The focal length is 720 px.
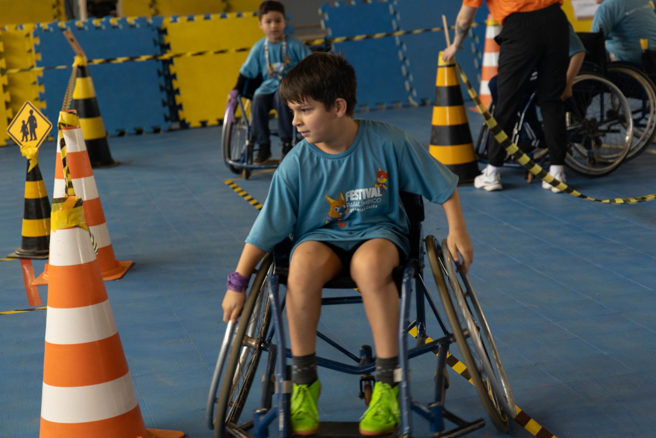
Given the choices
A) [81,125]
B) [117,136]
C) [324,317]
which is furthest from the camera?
[117,136]

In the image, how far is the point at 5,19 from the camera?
9992 millimetres

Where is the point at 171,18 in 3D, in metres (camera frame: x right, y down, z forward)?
(-1.92, -2.46, 8.84)

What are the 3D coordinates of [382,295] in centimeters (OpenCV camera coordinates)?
(15, 20, 193)

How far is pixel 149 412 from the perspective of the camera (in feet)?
7.66

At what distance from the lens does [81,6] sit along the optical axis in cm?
980

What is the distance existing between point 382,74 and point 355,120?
709 centimetres

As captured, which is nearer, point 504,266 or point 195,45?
point 504,266

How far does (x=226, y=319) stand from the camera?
2.03m

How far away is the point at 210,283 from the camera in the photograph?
3504mm

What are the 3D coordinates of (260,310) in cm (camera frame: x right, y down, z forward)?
(-20, 27, 215)

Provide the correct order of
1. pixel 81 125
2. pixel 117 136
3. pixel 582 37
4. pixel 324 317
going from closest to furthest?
pixel 324 317 < pixel 582 37 < pixel 81 125 < pixel 117 136

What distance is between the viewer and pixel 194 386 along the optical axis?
8.19 ft

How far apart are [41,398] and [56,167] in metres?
1.14

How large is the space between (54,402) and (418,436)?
3.44 ft

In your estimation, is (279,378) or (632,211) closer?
(279,378)

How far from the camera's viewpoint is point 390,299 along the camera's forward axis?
1.94 m

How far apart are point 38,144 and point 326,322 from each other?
4.97ft

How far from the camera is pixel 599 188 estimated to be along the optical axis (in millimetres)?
4859

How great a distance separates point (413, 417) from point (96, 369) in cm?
96

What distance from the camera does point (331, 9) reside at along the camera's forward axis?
908cm

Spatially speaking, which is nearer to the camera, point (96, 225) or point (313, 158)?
point (313, 158)

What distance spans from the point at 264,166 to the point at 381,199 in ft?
11.4
